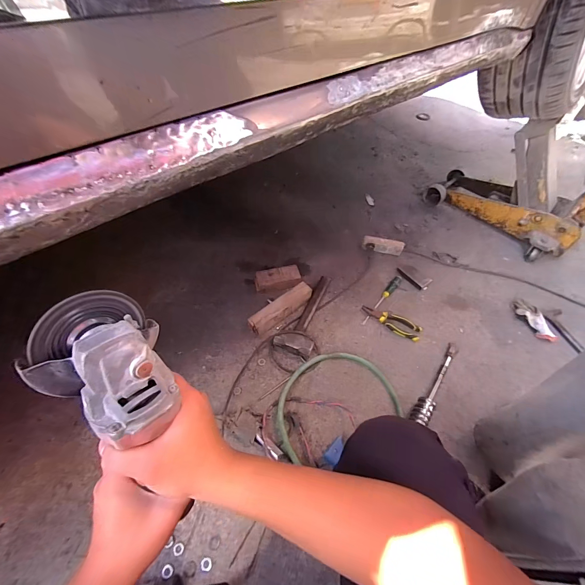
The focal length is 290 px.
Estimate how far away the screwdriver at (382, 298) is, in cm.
102.0
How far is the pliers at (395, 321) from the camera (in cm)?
96.5
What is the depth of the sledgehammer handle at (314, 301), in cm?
98.5
